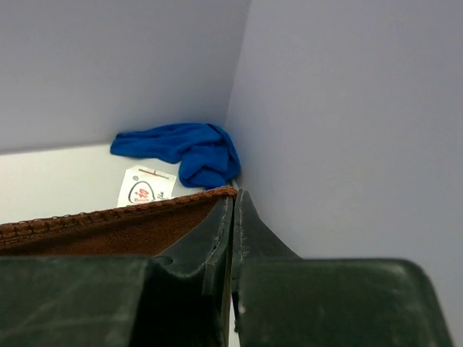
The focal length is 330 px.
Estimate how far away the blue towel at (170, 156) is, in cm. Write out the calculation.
Real size: about 25.5 cm
Opposite edges: (124, 156), (237, 156)
Size in pixels = 237 - 124 = 113 px
Depth = focal length * real size / size in pixels = 330 * 25.5 / 113 = 74.5 cm
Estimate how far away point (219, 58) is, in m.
0.717
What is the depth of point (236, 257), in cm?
7.7
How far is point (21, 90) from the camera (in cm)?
59.4
